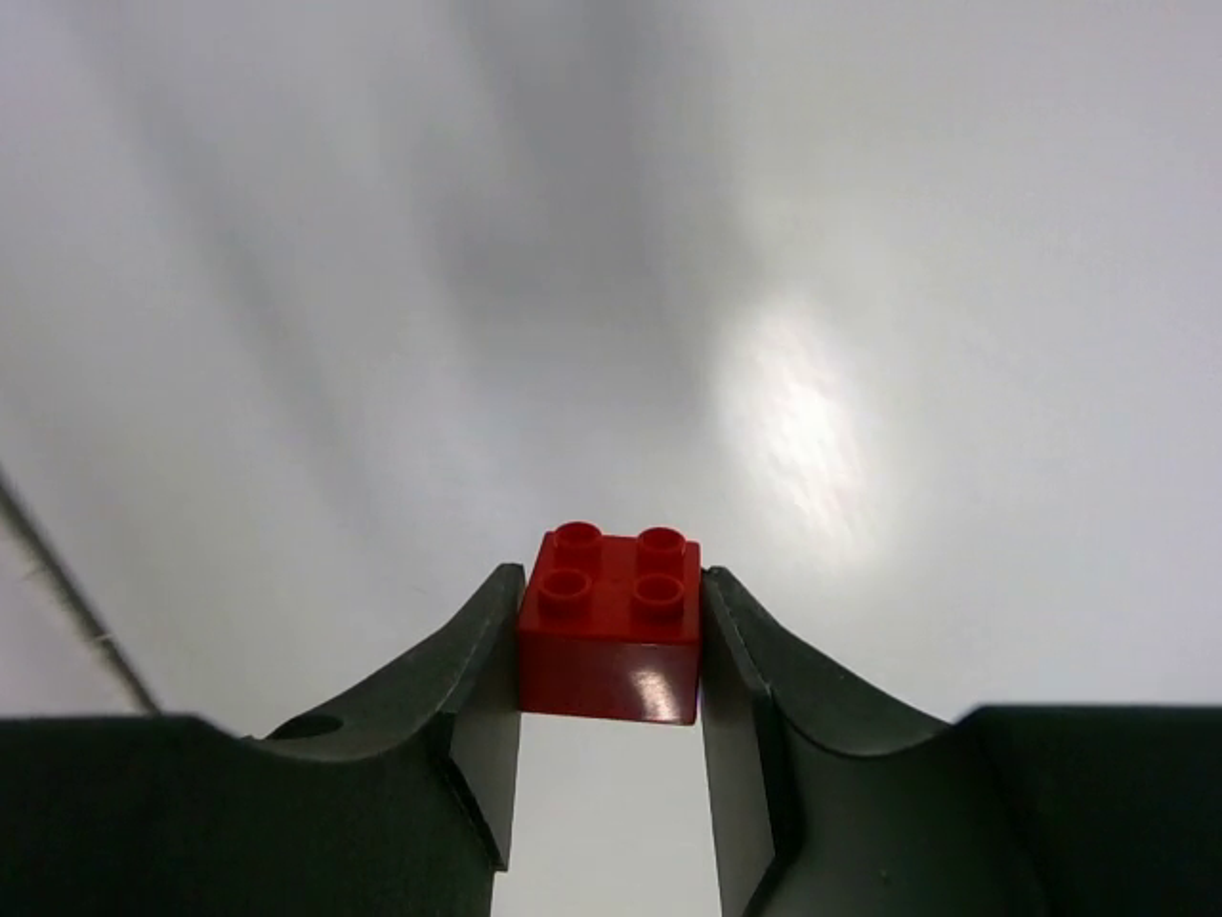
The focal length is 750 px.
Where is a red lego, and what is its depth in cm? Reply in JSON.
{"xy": [608, 621], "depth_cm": 12.3}
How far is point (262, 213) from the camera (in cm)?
22.8
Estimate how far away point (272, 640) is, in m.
0.282
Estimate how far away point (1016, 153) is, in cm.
20.6
